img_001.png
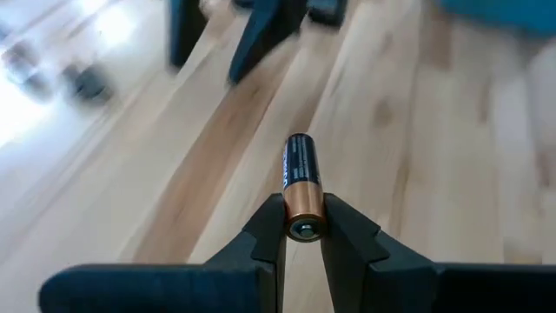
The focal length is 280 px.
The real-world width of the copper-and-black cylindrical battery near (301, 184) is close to 1.3 centimetres.
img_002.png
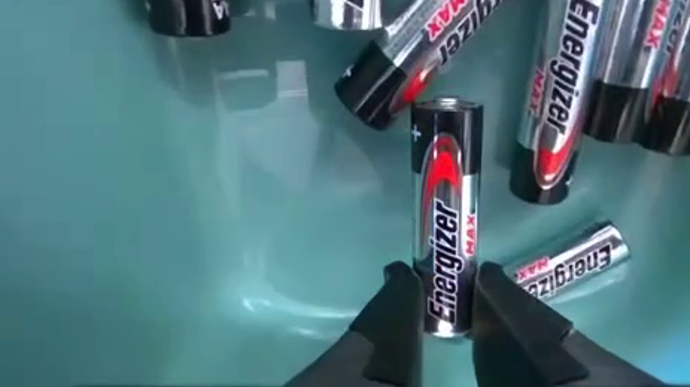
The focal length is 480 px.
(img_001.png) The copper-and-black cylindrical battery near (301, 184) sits 9.8 centimetres from the camera.
